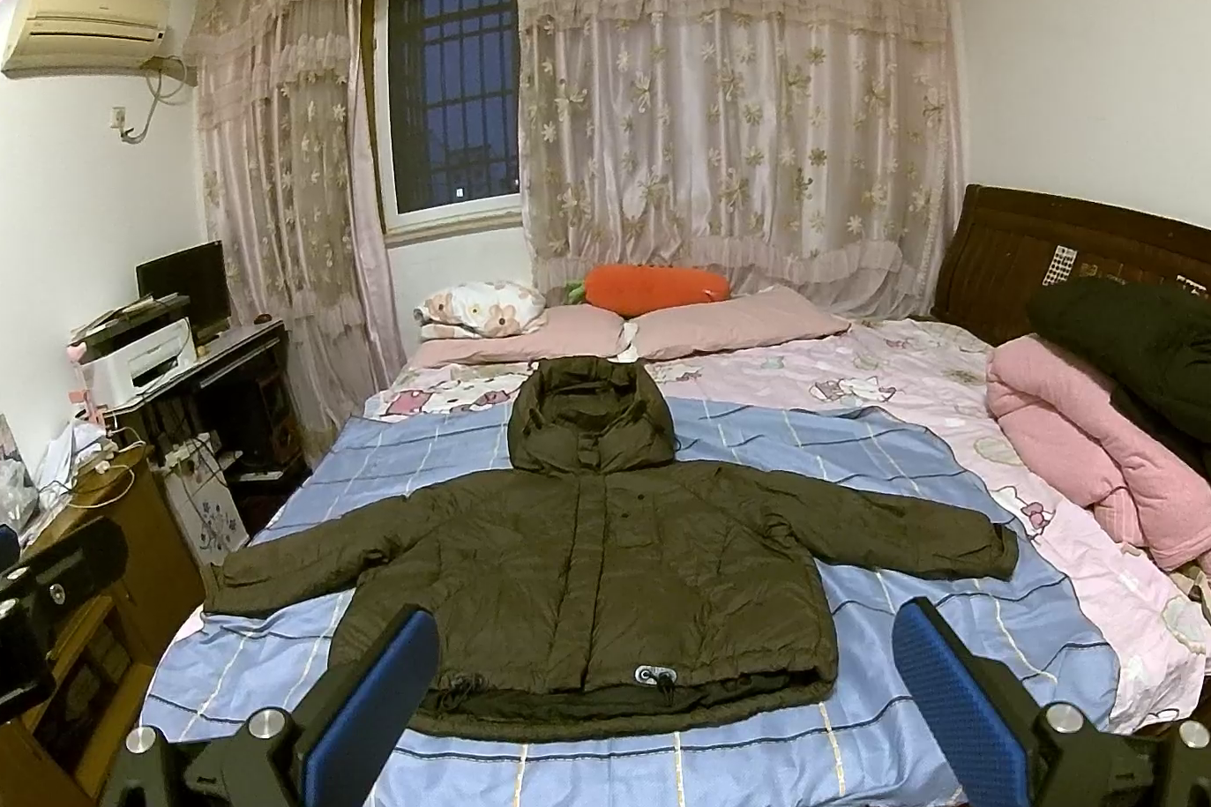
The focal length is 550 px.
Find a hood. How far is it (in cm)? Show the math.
Pixel: (586, 415)
Opposite edges: (512, 414), (669, 414)
Span in pixels = 669 - 512 = 157 px
True span ~ 29.5 cm
Distance from the camera = focal length * true span / span in pixels = 550 * 29.5 / 157 = 103.3 cm
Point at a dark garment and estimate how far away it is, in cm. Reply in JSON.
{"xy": [605, 586], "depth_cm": 67.2}
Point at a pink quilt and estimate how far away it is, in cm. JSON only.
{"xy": [1051, 404], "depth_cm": 88.3}
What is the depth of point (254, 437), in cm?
173.8
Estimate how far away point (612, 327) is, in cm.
168.3
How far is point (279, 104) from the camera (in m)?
1.318
